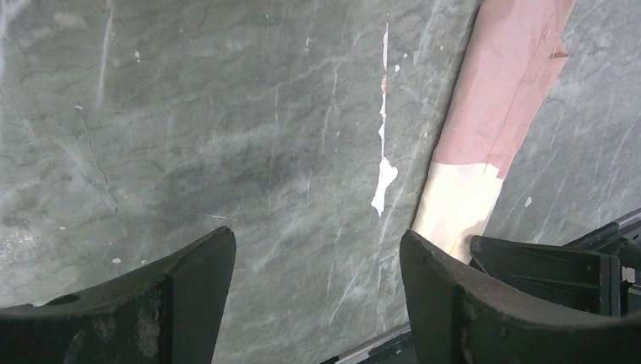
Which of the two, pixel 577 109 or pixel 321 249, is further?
pixel 577 109

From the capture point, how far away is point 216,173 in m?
0.176

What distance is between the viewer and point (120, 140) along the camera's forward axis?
0.152 m

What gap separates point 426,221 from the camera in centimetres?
24.4

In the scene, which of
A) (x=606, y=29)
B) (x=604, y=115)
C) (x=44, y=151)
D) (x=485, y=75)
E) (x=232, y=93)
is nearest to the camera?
(x=44, y=151)

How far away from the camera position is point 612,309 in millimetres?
205

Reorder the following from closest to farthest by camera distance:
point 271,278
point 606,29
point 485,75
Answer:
point 271,278, point 485,75, point 606,29

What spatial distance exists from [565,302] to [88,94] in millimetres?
283

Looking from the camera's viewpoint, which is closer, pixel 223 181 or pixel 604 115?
pixel 223 181

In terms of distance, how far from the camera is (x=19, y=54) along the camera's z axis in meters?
0.129

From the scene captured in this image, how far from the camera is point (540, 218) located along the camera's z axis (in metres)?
0.344

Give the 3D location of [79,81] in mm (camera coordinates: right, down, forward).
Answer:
(-91, -38, 139)

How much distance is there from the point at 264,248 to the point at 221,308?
0.070m

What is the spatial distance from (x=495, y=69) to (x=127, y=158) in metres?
0.219

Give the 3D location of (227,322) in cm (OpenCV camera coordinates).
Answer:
(-5.2, 7.9, 20.3)

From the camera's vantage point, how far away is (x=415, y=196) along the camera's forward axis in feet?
0.817

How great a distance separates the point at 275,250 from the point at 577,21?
292 mm

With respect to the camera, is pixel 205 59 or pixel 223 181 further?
pixel 223 181

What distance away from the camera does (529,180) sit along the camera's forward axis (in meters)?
0.315

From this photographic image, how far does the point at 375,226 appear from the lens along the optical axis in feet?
0.781

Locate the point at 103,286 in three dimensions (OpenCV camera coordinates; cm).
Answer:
(-5.2, 2.5, 8.7)

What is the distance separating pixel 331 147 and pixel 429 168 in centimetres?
8.1

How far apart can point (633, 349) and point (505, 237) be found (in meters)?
0.317
